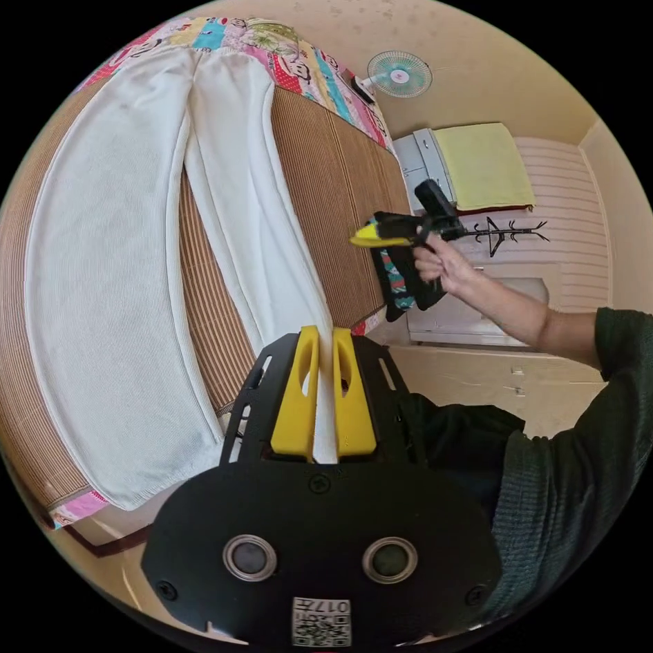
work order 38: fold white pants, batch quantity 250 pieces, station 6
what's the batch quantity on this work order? the batch quantity is 250 pieces.
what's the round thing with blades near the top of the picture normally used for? it's a fan, used for blowing air around to keep people cool.
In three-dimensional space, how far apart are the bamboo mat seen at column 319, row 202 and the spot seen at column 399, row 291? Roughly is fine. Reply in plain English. Straight-line distance, the bamboo mat seen at column 319, row 202 to the spot seen at column 399, row 291: 39 centimeters.
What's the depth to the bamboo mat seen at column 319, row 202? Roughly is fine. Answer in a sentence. Judging by eye, the bamboo mat seen at column 319, row 202 is 44 centimeters from the camera.
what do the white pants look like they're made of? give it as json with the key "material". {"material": "fabric"}
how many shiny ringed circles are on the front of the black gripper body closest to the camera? two circles
